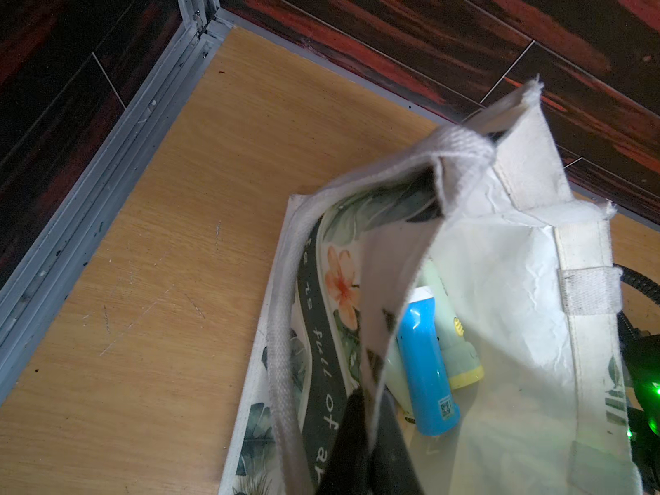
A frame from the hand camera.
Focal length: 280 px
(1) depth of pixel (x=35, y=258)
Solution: Approximately 33.7 cm.
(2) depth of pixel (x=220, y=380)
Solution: Approximately 30.2 cm.
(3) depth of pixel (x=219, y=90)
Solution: Approximately 40.5 cm.
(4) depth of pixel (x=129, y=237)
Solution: Approximately 32.7 cm.
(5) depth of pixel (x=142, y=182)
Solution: Approximately 34.8 cm.
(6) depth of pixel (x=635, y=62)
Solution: Approximately 31.9 cm.
